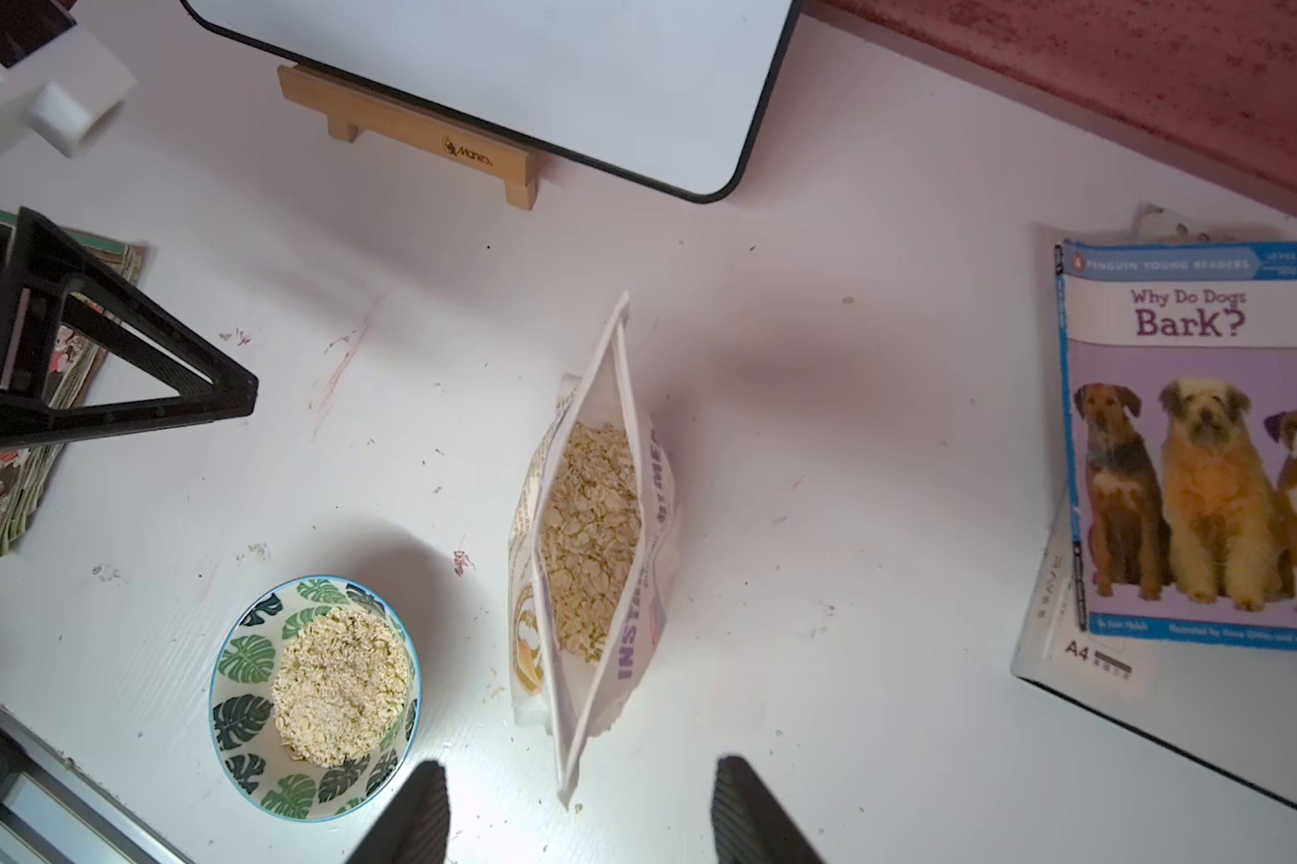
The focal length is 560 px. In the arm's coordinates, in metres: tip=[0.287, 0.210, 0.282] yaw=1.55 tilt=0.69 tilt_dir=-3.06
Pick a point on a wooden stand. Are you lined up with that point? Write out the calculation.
Wooden stand: at (358, 110)
Spot straight below the gripper: (598, 707)
Gap right in the image ≈ -0.168 m
Gap up in the image ≈ 0.338 m
Image right, in the arm's axes = (cos(yaw), sin(yaw)) = (cos(1.55), sin(1.55)) = (0.021, 1.000)
Image up, in the arm's axes = (-sin(yaw), cos(yaw)) = (-1.000, 0.021)
Move = gap right × image right + gap up × image up = -0.168 × (0.021, 1.000) + 0.338 × (-1.000, 0.021) = (-0.342, -0.161) m
Target = tip + move = (0.287, 0.210) + (-0.342, -0.161) = (-0.055, 0.049) m
Length of the move = √((-0.342)² + (-0.161)²) = 0.378 m
Lined up (within 0.02 m)? 0.378 ≥ 0.02, so no
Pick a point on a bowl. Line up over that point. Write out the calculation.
Bowl: at (308, 792)
Spot straight below the gripper: (598, 707)
Gap right in the image ≈ -0.169 m
Gap up in the image ≈ -0.067 m
Image right, in the arm's axes = (cos(yaw), sin(yaw)) = (cos(1.55), sin(1.55)) = (0.021, 1.000)
Image up, in the arm's axes = (-sin(yaw), cos(yaw)) = (-1.000, 0.021)
Move = gap right × image right + gap up × image up = -0.169 × (0.021, 1.000) + (-0.067) × (-1.000, 0.021) = (0.063, -0.170) m
Target = tip + move = (0.287, 0.210) + (0.063, -0.170) = (0.350, 0.040) m
Length of the move = √(0.063² + (-0.170)²) = 0.181 m
Lined up already (within 0.02 m)? 0.181 ≥ 0.02, so no
